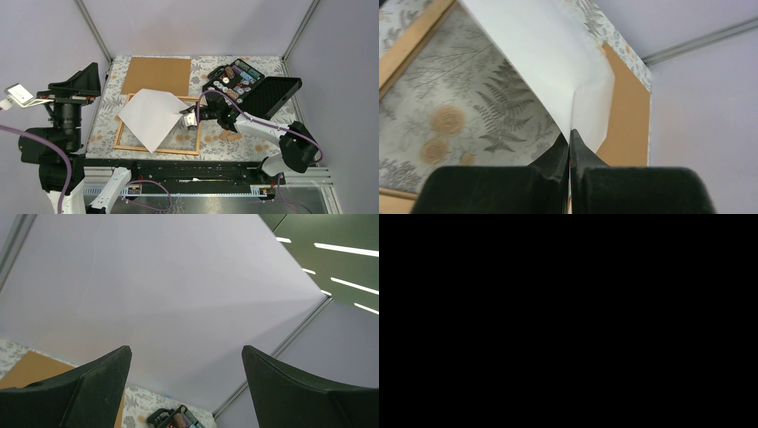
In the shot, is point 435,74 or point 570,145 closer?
point 570,145

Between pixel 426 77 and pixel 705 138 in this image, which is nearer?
pixel 426 77

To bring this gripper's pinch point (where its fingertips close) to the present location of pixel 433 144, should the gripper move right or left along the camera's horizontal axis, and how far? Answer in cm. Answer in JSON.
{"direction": "left", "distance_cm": 16.5}

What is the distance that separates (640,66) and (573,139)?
2.224 feet

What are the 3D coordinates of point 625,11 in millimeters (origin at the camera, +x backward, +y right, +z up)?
(-631, 181, 321)

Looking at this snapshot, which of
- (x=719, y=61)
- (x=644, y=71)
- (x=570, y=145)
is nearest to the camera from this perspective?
(x=570, y=145)

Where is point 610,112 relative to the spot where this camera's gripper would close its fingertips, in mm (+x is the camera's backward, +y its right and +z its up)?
(-368, 109, 9)

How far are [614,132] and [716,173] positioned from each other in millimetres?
291

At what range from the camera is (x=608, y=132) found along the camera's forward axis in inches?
19.47

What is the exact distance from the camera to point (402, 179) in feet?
0.68

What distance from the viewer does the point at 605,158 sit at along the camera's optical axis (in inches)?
18.43

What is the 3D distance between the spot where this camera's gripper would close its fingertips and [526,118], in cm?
19.6

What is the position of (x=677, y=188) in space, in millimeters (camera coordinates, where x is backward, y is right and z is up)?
(-32, 18, -13)

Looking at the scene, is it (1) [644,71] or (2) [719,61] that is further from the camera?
(1) [644,71]

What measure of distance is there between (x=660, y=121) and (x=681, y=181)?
2.316 ft

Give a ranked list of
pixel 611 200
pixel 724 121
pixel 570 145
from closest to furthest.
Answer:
pixel 611 200, pixel 570 145, pixel 724 121

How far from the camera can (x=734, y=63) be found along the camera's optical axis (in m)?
0.58

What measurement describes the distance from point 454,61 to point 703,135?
0.64 metres

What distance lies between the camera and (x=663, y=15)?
2.023 ft

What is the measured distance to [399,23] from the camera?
22.9 cm

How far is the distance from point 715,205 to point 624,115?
316 millimetres

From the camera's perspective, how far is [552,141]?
36.5 centimetres

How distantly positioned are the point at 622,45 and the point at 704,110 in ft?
1.07

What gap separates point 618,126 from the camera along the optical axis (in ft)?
1.75

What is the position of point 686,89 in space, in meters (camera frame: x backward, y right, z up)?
(-0.656, 0.396, 0.068)

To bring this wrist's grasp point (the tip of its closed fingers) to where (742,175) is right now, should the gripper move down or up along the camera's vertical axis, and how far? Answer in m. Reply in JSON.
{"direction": "down", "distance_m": 0.143}

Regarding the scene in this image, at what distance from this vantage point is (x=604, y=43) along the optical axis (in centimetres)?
55.7
